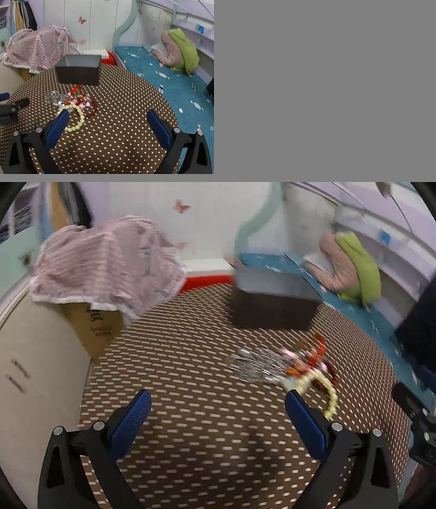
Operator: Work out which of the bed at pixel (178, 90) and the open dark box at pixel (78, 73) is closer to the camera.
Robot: open dark box
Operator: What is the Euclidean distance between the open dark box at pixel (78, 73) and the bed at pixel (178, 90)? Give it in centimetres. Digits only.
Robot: 87.7
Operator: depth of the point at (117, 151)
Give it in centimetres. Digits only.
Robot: 15.8
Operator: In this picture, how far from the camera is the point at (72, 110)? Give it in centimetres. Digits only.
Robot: 22.3
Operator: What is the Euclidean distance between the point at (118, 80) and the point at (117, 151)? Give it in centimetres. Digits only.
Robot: 22.8
